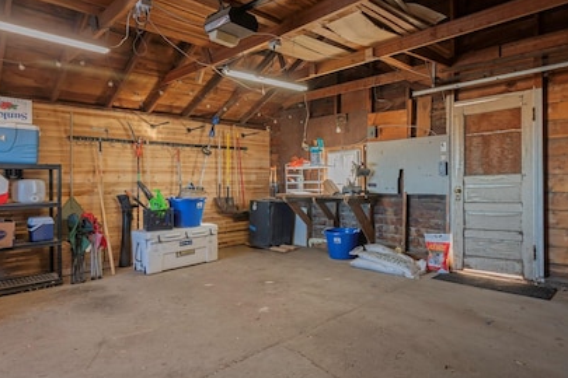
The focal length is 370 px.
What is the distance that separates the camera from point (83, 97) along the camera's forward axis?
559 cm

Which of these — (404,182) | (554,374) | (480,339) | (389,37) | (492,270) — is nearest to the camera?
(554,374)

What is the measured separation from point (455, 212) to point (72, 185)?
18.0 feet

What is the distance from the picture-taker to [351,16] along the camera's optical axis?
11.2 feet

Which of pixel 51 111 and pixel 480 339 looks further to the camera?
pixel 51 111

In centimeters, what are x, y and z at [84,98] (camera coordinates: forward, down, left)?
(563, -138, 300)

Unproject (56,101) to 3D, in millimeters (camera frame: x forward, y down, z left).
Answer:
(5365, -1272, 3261)

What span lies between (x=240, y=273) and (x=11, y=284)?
2.69 meters

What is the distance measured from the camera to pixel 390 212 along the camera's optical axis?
593cm

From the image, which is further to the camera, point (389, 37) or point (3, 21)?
point (389, 37)

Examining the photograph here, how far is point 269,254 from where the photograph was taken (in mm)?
6488

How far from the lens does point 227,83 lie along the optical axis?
6.31 meters

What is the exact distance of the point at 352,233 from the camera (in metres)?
5.93

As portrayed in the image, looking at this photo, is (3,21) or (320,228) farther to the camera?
(320,228)

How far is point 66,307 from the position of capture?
398 centimetres

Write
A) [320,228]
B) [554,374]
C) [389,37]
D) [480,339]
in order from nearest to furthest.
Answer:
[554,374] < [480,339] < [389,37] < [320,228]

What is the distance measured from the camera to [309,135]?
7099 millimetres

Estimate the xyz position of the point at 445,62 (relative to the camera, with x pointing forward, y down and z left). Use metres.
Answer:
(4.92, -1.74, -2.22)

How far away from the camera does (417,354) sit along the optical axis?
2.75m

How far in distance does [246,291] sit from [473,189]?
10.7 ft

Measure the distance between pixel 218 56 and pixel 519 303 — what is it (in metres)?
4.39

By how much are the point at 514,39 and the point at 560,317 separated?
333cm

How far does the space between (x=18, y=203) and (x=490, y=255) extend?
593 cm
